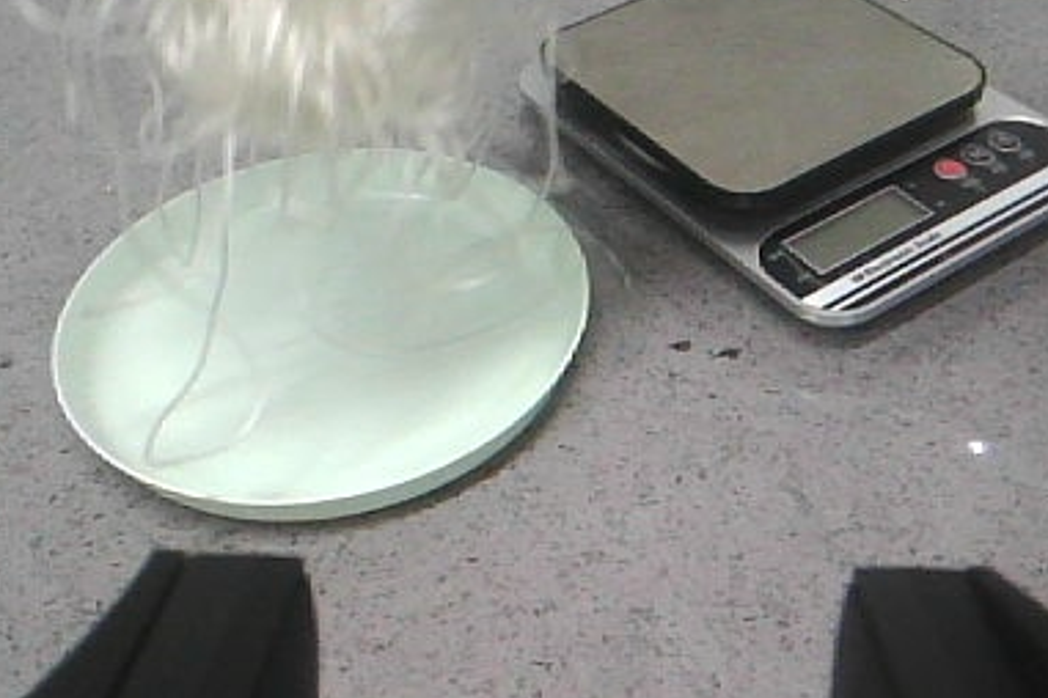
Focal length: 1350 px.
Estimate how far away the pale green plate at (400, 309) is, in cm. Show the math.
Physical size ~ 17.9 cm
Edge pixels: (56, 335), (581, 335)
Apparent size = 581 - 56 = 525 px
Distance from the camera = focal length * physical size / apparent size = 1350 * 17.9 / 525 = 46.0 cm
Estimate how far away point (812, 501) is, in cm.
41.8
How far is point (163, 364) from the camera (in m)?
0.467
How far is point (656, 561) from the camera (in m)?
0.404
